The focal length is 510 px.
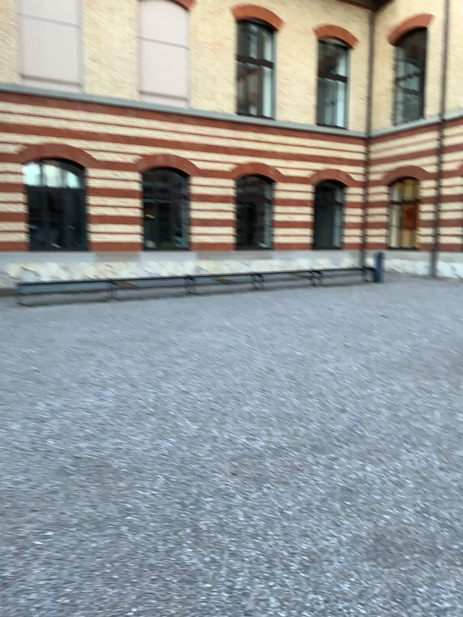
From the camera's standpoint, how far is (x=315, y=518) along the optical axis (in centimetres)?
278

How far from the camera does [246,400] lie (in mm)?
4727

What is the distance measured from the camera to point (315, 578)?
7.64 ft

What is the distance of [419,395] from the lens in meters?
4.81

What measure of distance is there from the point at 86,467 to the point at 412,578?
207cm

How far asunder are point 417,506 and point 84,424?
2.55 meters

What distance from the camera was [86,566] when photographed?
238 cm

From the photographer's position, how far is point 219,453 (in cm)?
360

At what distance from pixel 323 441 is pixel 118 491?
1.56 meters

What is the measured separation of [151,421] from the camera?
419cm

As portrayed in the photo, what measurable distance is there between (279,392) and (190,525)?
2.34 meters

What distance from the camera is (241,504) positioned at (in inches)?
115

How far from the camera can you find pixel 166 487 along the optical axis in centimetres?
312

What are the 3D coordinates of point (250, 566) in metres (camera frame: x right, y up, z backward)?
(0.10, -1.25, -2.40)

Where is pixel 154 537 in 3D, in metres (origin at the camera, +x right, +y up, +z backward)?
(-0.39, -1.20, -2.60)

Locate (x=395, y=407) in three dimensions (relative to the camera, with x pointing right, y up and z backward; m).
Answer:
(1.46, -0.94, -4.51)
